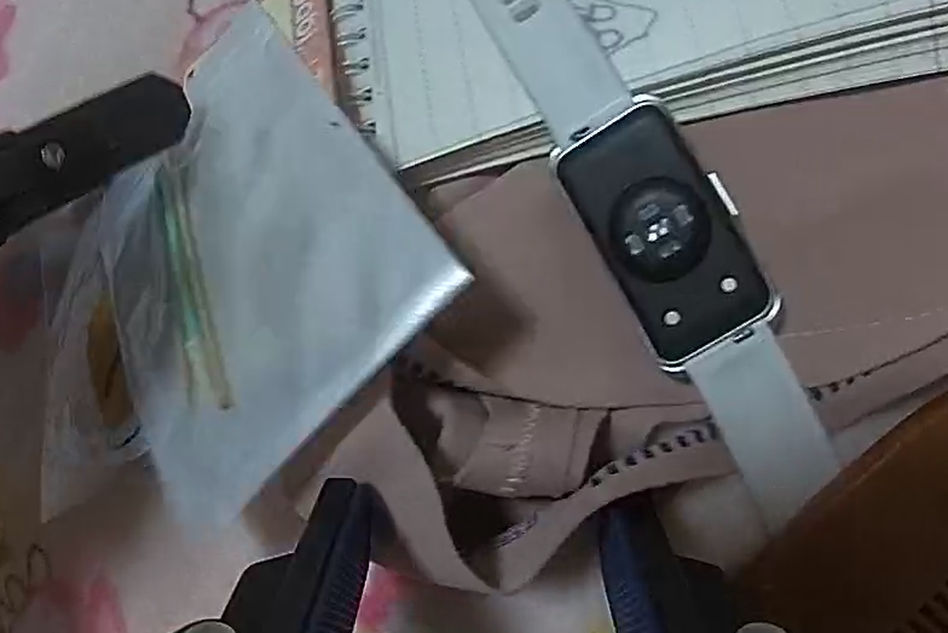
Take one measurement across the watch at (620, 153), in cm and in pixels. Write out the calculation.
True span ≈ 2.3 cm
Edges: (561, 187), (675, 123)
Span in the image = sqrt((675 - 561)^2 + (187 - 123)^2) = 131 px
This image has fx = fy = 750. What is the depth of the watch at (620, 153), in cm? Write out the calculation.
Distance from the camera = focal length * true span / span in the image = 750 * 2.3 / 131 = 13.2 cm
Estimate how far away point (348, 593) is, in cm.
10.1
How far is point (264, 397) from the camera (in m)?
0.14
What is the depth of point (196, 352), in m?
0.15
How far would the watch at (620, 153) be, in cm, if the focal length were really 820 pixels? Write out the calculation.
Distance from the camera = focal length * true span / span in the image = 820 * 2.3 / 131 = 14.4 cm
